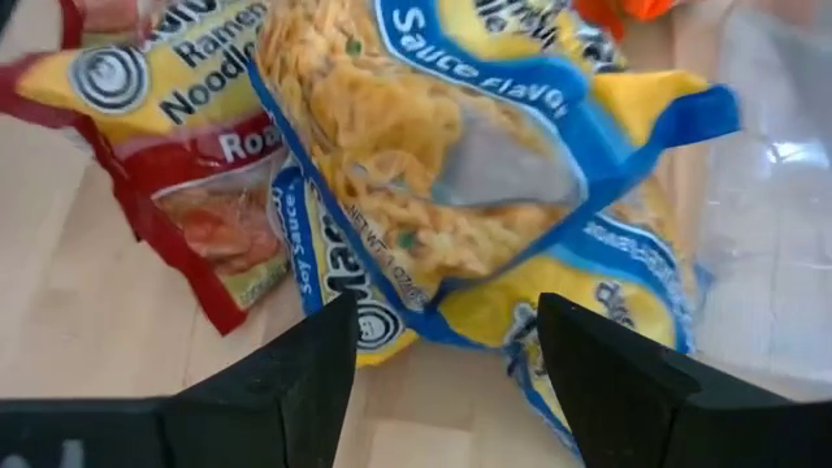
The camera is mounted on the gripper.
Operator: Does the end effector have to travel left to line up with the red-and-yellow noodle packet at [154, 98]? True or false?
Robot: true
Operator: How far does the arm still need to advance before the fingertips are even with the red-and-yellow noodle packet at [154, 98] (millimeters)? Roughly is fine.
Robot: 41 mm
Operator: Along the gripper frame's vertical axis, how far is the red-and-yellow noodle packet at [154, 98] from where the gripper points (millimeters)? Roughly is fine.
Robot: up: 50 mm
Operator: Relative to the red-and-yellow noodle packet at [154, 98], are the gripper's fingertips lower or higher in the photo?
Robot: lower
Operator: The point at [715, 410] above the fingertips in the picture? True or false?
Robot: false
